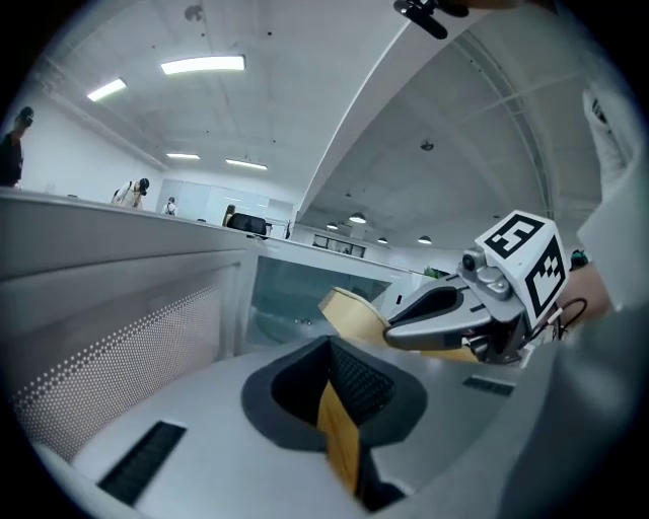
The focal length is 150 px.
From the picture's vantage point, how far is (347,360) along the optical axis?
8.1 cm

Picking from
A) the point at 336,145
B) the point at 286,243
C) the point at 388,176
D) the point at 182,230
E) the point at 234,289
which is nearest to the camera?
the point at 182,230

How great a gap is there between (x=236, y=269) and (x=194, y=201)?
5567 mm

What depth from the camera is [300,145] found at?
10.416ft

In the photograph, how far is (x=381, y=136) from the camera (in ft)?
7.055

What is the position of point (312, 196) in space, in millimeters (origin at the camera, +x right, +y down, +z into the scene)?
(-236, -1373, 3169)

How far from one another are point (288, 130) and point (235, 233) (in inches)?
153.08

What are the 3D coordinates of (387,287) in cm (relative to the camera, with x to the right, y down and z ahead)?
(14.1, 6.2, 31.8)

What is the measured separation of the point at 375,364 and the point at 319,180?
265.7 cm

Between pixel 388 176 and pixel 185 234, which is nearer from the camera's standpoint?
pixel 185 234

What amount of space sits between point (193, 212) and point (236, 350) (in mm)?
5466

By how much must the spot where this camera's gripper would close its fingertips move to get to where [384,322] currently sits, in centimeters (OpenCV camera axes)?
(5.6, 1.3, 3.6)

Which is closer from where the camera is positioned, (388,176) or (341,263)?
(341,263)

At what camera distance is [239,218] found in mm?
1232

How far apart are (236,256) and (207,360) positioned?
0.135 meters

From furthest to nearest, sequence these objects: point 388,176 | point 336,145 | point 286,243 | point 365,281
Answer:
point 388,176 > point 336,145 > point 365,281 > point 286,243

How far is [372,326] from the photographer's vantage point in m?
0.145

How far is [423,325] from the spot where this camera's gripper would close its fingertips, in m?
0.087

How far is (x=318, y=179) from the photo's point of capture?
7.605 feet

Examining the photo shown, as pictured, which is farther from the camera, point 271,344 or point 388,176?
point 388,176

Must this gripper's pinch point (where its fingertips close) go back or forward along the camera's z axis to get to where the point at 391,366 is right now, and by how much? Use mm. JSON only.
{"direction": "back", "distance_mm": 53}

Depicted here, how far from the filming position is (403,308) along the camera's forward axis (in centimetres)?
15.9

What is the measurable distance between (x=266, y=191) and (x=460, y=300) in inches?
204.72

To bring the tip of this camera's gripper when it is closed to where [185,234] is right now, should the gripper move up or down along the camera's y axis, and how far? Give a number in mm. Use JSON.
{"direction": "up", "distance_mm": 69}

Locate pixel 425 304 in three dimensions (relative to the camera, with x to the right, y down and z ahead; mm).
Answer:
(115, 51, 150)

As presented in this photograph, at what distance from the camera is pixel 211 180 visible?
151.87 inches

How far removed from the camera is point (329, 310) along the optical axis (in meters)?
0.196
